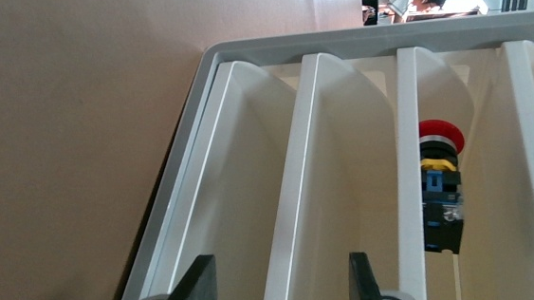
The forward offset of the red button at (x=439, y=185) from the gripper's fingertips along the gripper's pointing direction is 4.1 cm.
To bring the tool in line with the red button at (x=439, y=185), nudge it right.
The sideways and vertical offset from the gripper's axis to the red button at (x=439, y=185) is 8.4 cm to the right and 2.9 cm up.
